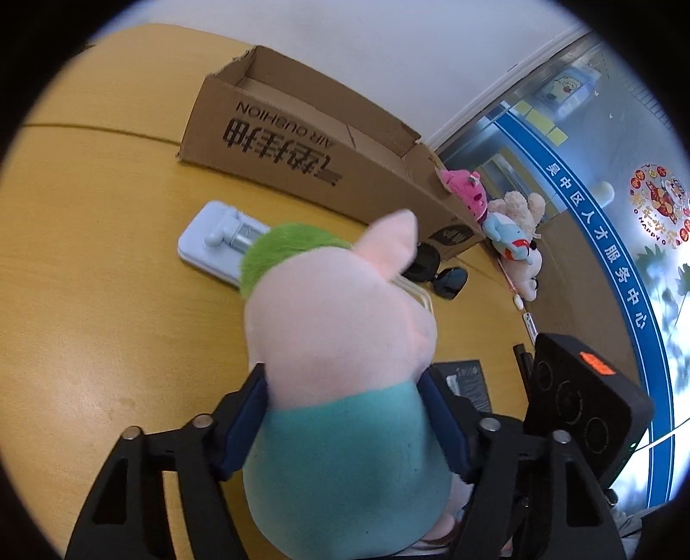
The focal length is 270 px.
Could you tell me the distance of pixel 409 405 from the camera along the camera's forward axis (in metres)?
0.094

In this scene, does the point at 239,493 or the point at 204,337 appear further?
the point at 204,337

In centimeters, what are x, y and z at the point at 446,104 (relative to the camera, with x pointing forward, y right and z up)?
(84.5, 41.3, 81.0)

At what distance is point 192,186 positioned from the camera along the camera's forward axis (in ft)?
0.626

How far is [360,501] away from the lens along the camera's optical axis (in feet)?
0.252

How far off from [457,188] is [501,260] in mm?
278

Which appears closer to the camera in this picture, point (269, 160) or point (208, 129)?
point (208, 129)

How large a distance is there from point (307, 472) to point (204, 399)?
0.086 metres

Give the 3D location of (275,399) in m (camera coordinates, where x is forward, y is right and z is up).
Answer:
(0.099, -0.030, -0.043)

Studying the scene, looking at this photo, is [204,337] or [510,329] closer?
[204,337]

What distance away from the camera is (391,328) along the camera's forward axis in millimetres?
104

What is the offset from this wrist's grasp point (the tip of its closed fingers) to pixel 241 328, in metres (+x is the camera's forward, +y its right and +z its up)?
(0.039, -0.073, 0.012)

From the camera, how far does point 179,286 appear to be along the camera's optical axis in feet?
0.500

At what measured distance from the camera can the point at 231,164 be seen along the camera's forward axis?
0.207 m

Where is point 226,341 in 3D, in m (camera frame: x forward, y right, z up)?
(0.158, -0.080, -0.030)

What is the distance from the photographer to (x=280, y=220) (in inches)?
9.42

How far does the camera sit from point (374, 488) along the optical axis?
7.9cm

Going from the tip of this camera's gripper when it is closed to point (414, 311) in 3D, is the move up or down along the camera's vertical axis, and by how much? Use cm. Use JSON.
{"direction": "up", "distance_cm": 2.8}

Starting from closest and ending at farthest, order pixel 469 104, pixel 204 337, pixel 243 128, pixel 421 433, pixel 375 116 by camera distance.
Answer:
pixel 421 433 < pixel 204 337 < pixel 243 128 < pixel 375 116 < pixel 469 104

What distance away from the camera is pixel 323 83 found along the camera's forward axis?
395 mm

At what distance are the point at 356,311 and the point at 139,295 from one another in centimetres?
14.1

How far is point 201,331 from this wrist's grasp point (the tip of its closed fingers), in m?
0.098

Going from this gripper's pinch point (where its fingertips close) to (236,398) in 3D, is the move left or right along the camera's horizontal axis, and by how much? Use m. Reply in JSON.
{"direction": "left", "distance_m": 0.041}

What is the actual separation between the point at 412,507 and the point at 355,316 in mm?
84

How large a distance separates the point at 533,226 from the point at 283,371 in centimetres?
89.8

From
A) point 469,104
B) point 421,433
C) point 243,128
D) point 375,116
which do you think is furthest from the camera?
point 469,104

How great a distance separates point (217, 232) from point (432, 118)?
1133 mm
